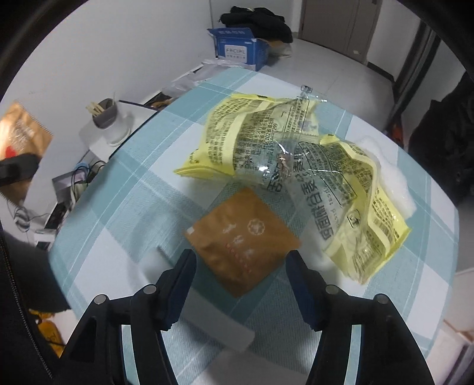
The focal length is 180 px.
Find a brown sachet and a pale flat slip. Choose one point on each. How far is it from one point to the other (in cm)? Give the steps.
Brown sachet: at (243, 240), depth ≈ 12.5 cm
Pale flat slip: at (212, 314), depth ≈ 10.4 cm
Offset across the image ≈ 5.1 cm
Depth offset = 12.5 − 10.4 = 2.1 cm
Distance = √(offset across the image² + depth offset²) = √(5.1² + 2.1²) = 5.5 cm
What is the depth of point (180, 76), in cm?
81.8
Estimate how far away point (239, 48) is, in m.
0.811
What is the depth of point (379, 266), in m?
0.099
